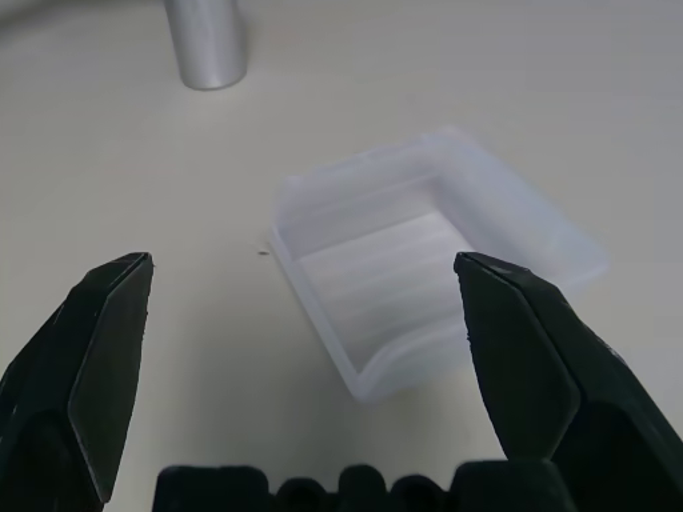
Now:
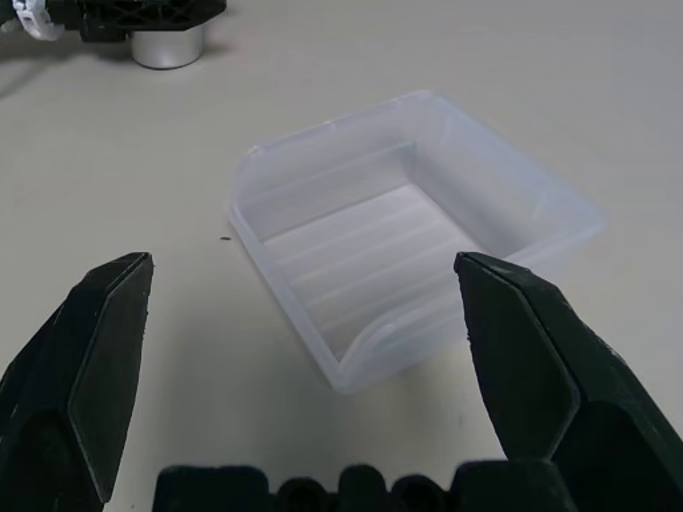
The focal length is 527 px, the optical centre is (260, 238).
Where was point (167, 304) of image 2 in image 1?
[207, 312]
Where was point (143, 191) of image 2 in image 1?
[187, 205]
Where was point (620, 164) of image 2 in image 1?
[641, 201]
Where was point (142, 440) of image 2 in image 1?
[182, 433]
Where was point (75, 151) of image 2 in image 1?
[125, 164]
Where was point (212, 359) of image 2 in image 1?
[246, 364]
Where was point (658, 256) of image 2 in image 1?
[669, 292]
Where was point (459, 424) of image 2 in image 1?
[469, 437]
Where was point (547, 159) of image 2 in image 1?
[569, 192]
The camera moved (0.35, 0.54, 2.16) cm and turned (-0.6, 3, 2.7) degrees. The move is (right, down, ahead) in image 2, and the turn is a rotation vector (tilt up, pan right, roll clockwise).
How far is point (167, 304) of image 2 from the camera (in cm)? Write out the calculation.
Match in image 1: (207, 312)
Lens distortion: small
Without the rotation = (207, 312) rotated by (0.6, -3, -2.7) degrees = (183, 310)
Disparity in x = 183 − 167 = 16 px
Pixels from centre = 183 − 260 = -77 px
Depth = (focal length × move right − pixels from centre × move ahead) / disparity = (527 × 0.35 − (-77) × 2.16) / 16 = (184.45 − (-166.32)) / 16 = 350.77 / 16 = 21.9 cm
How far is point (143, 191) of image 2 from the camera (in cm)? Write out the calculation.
Match in image 1: (187, 205)
Lens distortion: small
Without the rotation = (187, 205) rotated by (0.6, -3, -2.7) degrees = (157, 203)
Disparity in x = 157 − 143 = 14 px
Pixels from centre = 157 − 260 = -103 px
Depth = (focal length × move right − pixels from centre × move ahead) / disparity = (527 × 0.35 − (-103) × 2.16) / 14 = (184.45 − (-222.48)) / 14 = 406.93 / 14 = 29.1 cm
